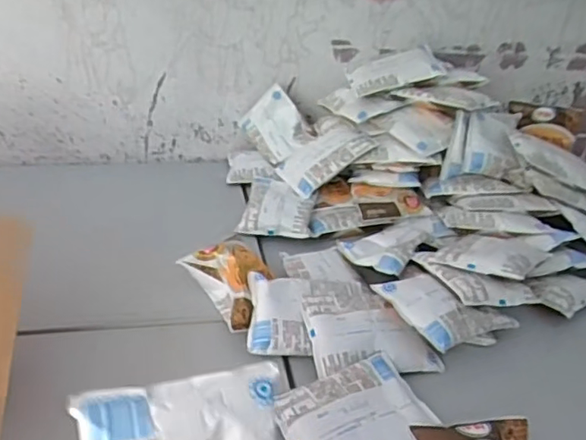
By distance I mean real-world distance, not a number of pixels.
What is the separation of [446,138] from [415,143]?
0.142ft

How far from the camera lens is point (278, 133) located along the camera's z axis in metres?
0.886

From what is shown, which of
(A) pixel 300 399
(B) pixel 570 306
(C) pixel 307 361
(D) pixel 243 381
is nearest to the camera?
(D) pixel 243 381

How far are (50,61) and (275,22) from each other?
0.331 meters

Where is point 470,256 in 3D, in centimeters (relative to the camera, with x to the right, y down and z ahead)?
(18.8, 3.9, 60.9)

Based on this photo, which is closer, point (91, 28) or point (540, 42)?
point (91, 28)

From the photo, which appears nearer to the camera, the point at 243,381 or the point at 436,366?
the point at 243,381

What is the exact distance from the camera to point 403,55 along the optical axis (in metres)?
0.825

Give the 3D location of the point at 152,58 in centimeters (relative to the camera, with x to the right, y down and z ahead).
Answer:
(-20.6, -23.8, 84.4)

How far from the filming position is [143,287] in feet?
2.193

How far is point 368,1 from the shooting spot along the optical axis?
2.843ft

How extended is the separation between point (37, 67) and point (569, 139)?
764 millimetres

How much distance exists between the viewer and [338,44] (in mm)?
893

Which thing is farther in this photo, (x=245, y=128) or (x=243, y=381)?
(x=245, y=128)

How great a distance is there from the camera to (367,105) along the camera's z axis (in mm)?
821

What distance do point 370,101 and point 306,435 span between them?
0.507 meters

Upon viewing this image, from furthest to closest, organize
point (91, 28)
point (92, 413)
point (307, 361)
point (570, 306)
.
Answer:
1. point (91, 28)
2. point (570, 306)
3. point (307, 361)
4. point (92, 413)

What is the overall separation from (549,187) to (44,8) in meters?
0.709

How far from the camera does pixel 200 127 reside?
918 mm

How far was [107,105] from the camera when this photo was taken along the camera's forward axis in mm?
868

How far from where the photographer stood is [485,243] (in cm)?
65.4

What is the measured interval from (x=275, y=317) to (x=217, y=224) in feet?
0.816

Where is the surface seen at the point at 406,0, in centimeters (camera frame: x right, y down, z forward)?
(17.5, -33.9, 88.5)
